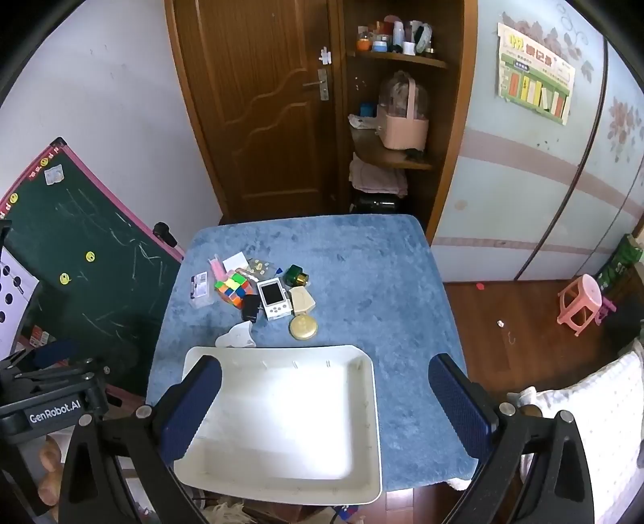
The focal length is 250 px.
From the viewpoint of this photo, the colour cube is 19 inches away.
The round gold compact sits 18 inches from the camera.
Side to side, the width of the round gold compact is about 2 inches.
